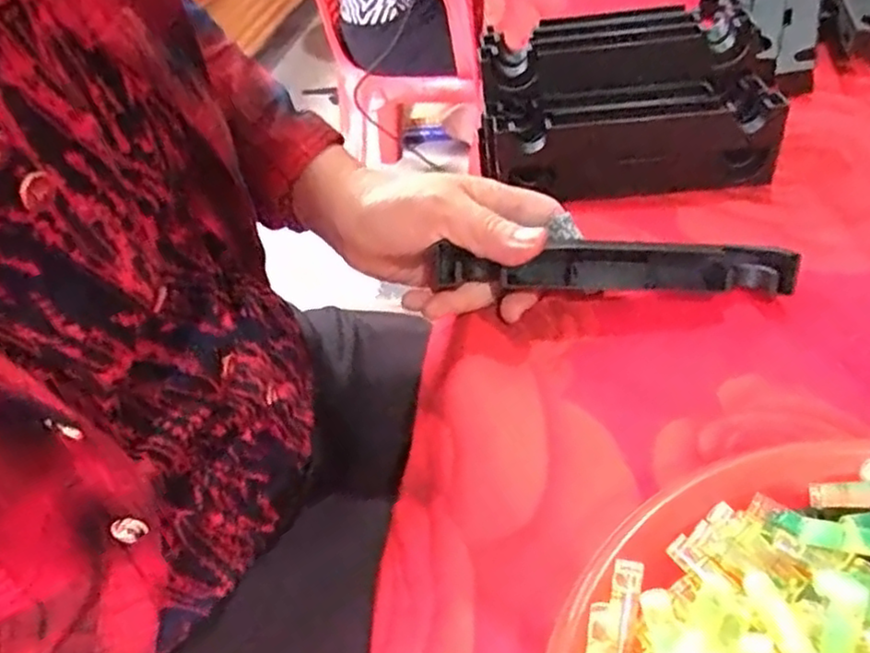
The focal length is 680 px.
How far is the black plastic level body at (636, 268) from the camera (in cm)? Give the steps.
Opposite edges: (426, 265), (799, 270)
True size ≈ 21.4 cm
Size in the image = sqrt((799 - 426)^2 + (270 - 265)^2) = 373 px
Depth = focal length * true size / size in the image = 680 * 21.4 / 373 = 39.0 cm
